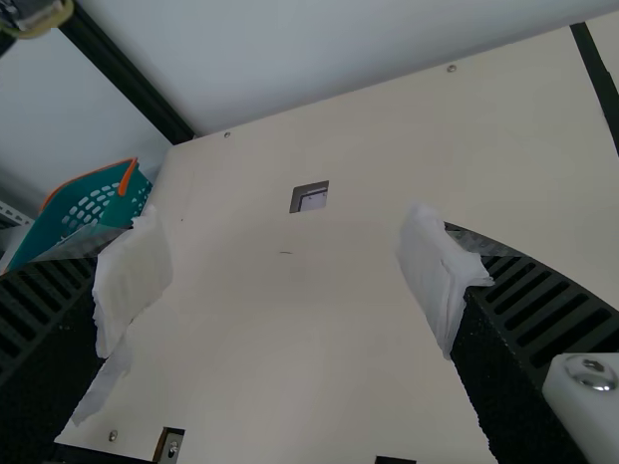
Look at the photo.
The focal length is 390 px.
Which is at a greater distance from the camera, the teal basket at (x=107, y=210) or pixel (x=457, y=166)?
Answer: the teal basket at (x=107, y=210)
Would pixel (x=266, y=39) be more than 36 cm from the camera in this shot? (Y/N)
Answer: Y
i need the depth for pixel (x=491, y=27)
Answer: 59.9 cm
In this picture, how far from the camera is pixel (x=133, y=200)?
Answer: 78.2 cm
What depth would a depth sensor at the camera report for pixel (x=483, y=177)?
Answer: 48.2 cm
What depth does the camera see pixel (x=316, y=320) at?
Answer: 48.3 cm
